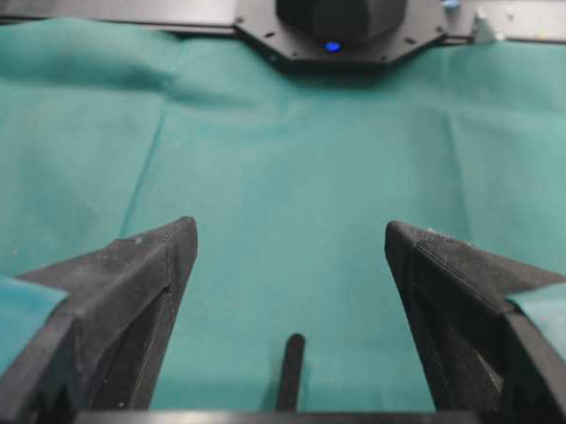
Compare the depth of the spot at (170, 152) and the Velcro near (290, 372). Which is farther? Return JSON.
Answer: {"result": "spot at (170, 152)"}
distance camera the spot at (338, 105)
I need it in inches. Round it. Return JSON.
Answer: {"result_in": 21}
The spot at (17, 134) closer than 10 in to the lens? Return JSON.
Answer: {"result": false}
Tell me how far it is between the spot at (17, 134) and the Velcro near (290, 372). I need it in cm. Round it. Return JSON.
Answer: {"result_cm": 30}
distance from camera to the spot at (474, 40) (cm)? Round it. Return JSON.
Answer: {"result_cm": 60}
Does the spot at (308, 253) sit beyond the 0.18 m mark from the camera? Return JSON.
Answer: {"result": true}
